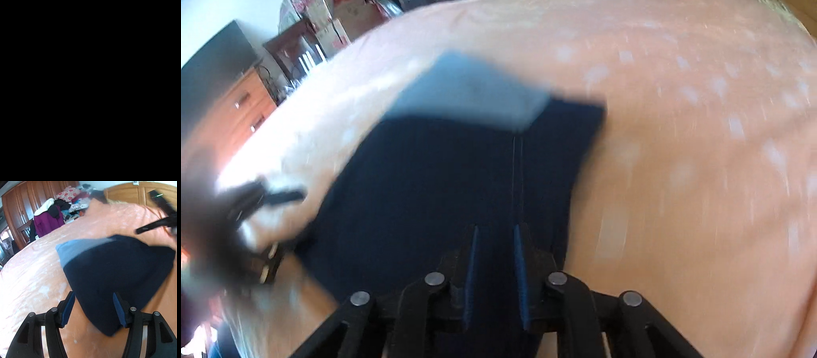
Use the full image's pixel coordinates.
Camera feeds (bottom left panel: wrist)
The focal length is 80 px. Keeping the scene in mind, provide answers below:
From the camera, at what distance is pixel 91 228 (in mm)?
535

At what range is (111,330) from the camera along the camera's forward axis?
109 mm

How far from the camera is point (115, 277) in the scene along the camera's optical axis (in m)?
0.166

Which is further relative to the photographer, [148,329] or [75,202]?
[75,202]

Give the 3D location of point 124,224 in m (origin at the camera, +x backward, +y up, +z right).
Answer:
(-0.459, 0.297, 0.231)

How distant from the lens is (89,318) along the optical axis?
14.0cm

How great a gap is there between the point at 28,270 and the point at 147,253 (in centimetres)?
51.2

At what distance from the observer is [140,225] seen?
39.9cm

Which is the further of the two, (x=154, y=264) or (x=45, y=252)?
(x=45, y=252)

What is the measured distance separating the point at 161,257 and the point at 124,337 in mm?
214

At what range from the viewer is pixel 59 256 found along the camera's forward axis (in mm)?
321

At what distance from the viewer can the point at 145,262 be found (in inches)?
6.71

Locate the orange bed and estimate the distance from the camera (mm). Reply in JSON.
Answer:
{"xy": [31, 279], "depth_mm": 301}

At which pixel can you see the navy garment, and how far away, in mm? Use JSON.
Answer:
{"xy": [117, 273], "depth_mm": 172}

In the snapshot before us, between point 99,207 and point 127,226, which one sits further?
point 99,207

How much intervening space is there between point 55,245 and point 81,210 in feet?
3.611

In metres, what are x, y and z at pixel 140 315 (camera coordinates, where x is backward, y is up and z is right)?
(-0.059, -0.042, 0.046)

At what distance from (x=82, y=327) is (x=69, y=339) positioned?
37mm

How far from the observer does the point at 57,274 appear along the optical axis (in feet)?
0.893
